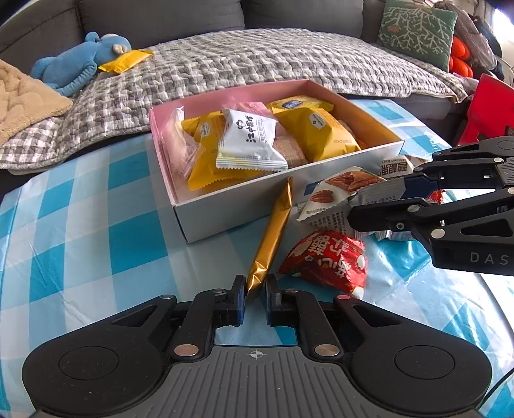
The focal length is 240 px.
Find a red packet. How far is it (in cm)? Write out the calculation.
Position in the image: (324, 257)
Opposite edges: (319, 284), (335, 231)
Span in the image = √((335 − 319)² + (284 − 231)²) = 55 px
True span ≈ 3.8 cm
Depth = focal length × true span ÷ span in the image = 240 × 3.8 ÷ 55 = 16.6 cm
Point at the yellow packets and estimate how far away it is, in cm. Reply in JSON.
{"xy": [321, 135], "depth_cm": 22.6}
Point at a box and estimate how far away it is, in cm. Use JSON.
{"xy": [224, 208], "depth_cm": 18.2}
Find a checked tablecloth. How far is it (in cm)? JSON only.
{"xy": [81, 225], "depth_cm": 20.5}
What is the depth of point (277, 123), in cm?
26.2
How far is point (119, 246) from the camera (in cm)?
19.3
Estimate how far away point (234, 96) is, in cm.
30.2
